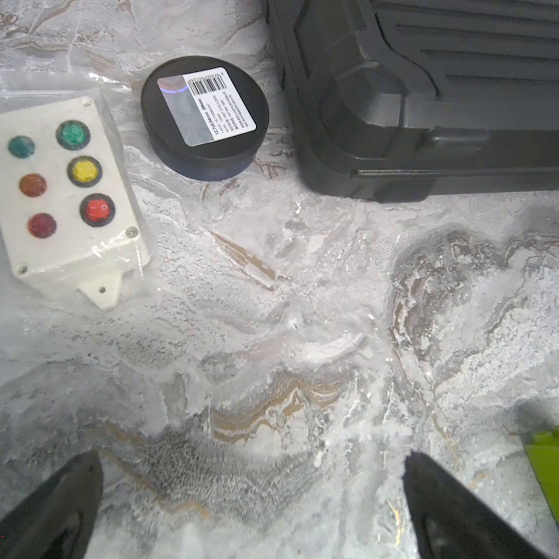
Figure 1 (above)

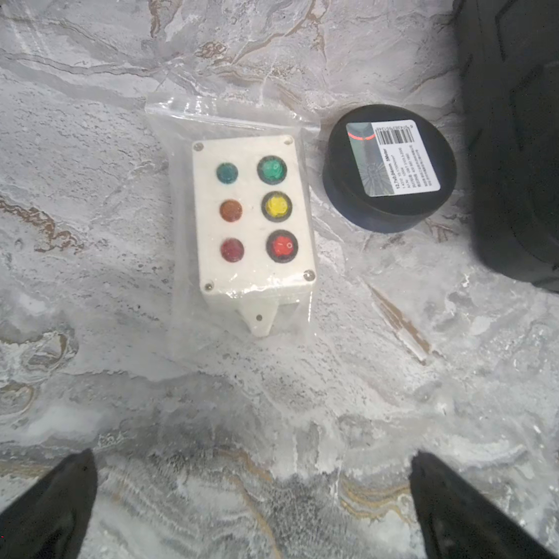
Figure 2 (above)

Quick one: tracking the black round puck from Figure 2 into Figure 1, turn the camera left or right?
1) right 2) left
2
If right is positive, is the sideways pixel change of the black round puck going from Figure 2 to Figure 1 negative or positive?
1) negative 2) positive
1
